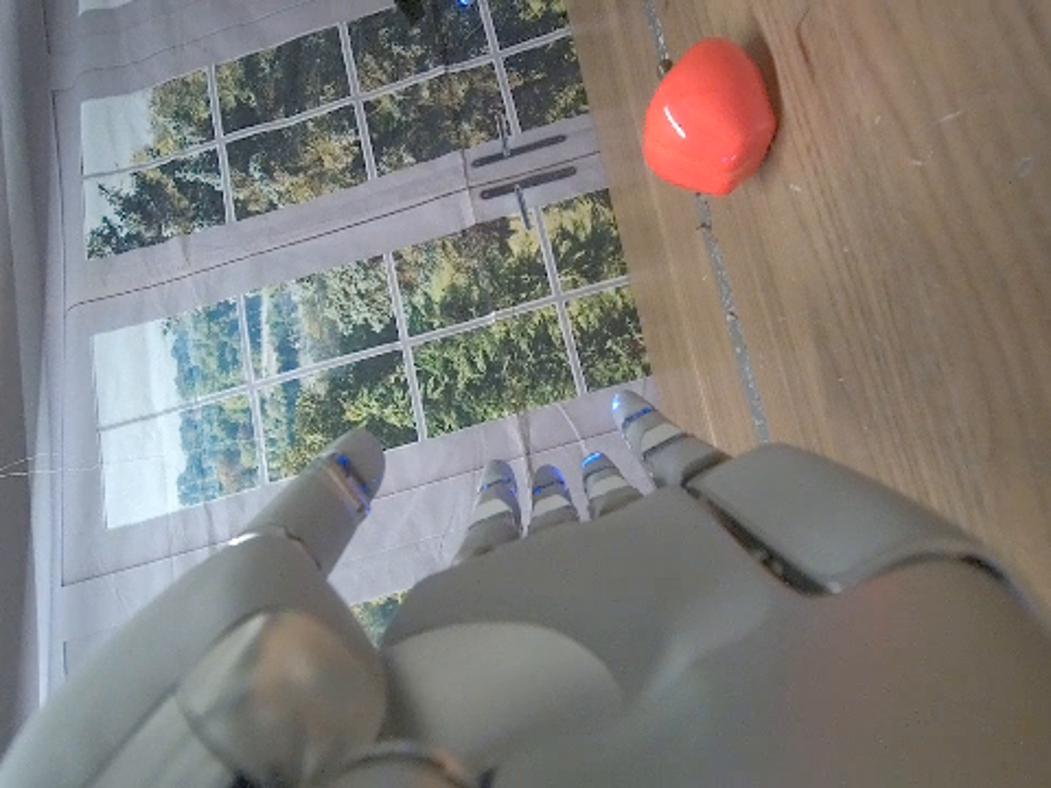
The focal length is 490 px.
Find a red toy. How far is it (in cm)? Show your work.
Pixel: (708, 128)
Edges: (667, 79), (755, 167)
Apparent span = √((755 − 667)² + (167 − 79)²) = 124 px
True span ≈ 5.5 cm
Distance from the camera = focal length × true span / apparent span = 490 × 5.5 / 124 = 21.7 cm
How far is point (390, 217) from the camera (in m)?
0.63
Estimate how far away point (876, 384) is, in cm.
19.4
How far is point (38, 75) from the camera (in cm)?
70.8
